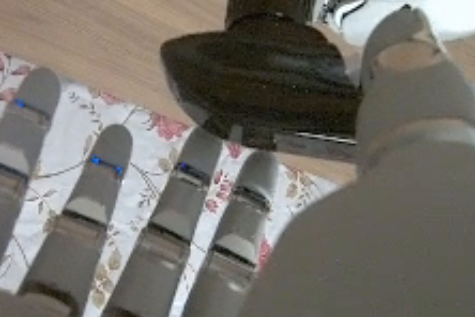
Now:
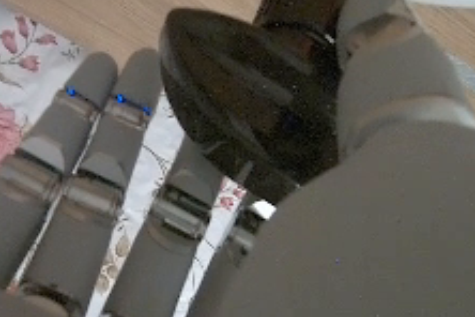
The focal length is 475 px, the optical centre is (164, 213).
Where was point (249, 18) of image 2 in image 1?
[220, 27]
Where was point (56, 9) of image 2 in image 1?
[28, 42]
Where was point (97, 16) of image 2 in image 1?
[67, 44]
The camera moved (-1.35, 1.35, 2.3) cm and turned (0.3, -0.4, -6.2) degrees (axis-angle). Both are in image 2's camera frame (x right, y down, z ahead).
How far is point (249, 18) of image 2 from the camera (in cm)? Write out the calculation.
Match in image 1: (220, 27)
Lens distortion: small, but non-square pixels can throw off triangulation
Depth by eye ≈ 45.8 cm
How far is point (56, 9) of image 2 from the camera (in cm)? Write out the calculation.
Match in image 1: (28, 42)
Lens distortion: small, but non-square pixels can throw off triangulation
Depth by eye ≈ 53.1 cm
